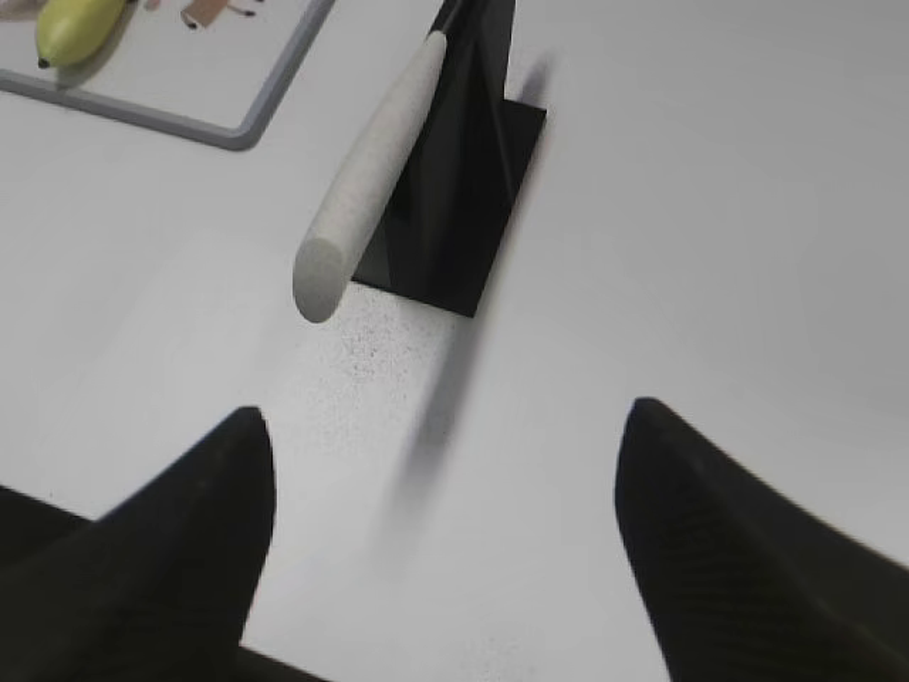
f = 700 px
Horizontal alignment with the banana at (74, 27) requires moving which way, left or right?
Left, I think.
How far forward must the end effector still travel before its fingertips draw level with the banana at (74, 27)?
36.9 cm from the fingertips.
